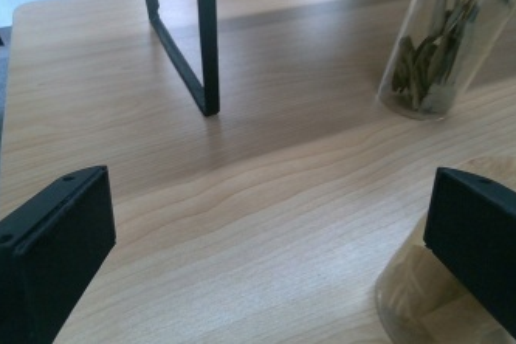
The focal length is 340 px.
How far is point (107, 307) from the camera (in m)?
0.177
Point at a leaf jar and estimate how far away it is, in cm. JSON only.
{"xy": [465, 5], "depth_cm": 22.0}
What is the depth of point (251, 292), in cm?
18.4
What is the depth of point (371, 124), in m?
0.278
